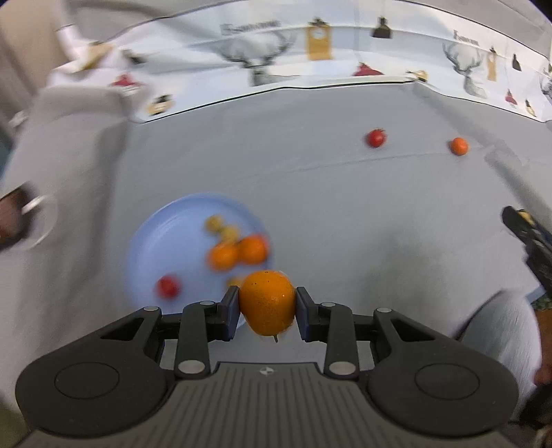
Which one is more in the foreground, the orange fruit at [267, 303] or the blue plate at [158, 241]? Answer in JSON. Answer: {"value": "orange fruit"}
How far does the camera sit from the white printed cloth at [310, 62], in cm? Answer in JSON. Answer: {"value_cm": 50.0}
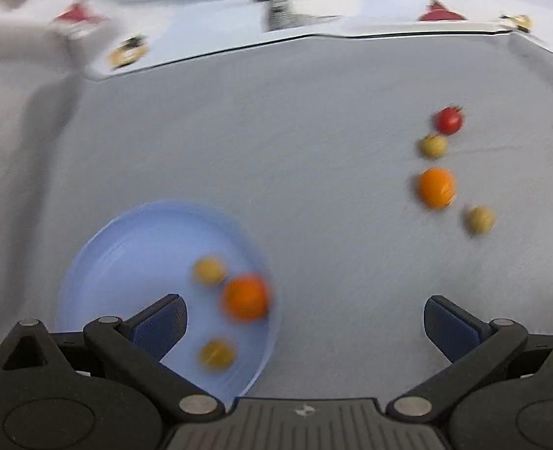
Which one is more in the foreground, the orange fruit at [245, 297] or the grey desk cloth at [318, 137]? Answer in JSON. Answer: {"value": "orange fruit"}
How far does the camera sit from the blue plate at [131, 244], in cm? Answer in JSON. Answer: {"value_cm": 32.1}
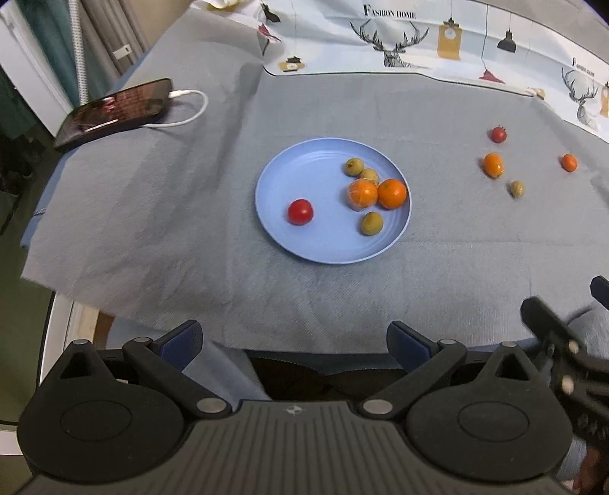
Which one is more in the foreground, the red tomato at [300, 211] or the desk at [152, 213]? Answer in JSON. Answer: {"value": "desk"}
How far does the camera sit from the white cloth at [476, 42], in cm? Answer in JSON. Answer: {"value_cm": 43.0}
